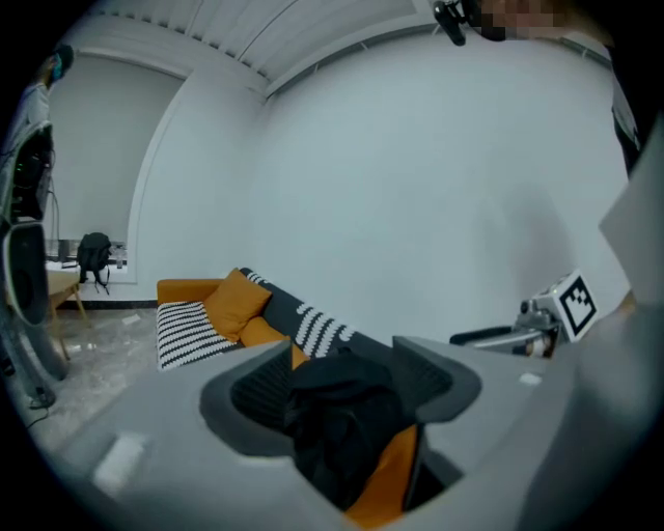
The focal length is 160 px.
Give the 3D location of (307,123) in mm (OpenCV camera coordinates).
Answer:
(-219, -1031, 912)

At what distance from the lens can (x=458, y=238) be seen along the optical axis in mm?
447

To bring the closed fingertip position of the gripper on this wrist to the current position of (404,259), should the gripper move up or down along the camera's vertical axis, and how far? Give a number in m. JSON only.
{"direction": "up", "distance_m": 0.070}

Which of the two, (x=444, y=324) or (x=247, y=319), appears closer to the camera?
(x=444, y=324)

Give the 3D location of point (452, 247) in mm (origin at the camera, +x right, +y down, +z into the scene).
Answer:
(386, -57, 455)

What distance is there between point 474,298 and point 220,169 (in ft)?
7.172

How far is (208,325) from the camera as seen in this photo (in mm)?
713

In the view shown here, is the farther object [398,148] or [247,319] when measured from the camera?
[247,319]

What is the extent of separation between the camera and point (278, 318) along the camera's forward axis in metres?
0.762

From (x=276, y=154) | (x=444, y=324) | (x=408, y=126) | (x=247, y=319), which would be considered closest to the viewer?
(x=444, y=324)

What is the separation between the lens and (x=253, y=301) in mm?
806

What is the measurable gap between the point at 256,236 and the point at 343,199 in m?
0.776

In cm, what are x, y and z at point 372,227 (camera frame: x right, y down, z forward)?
(14.5, -14.9, 62.0)

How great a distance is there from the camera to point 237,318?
73.6 centimetres

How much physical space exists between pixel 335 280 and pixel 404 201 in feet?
1.435

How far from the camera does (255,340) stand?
67.1 cm

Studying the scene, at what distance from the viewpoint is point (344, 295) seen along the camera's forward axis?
67.1cm

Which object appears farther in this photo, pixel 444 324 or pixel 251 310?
pixel 251 310

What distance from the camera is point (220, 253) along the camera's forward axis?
5.003 ft

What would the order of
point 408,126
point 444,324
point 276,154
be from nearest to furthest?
point 444,324 < point 408,126 < point 276,154

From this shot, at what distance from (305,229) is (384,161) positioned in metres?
0.515

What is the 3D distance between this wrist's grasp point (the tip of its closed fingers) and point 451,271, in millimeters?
507

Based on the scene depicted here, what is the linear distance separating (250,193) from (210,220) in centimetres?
57.8

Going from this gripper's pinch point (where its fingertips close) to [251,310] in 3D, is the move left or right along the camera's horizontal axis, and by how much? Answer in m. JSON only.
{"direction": "left", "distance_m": 0.478}

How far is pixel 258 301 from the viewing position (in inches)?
31.75

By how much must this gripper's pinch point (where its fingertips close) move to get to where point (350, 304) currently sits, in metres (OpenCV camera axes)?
(0.046, 0.118, 0.544)

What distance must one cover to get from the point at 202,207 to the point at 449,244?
1988 millimetres
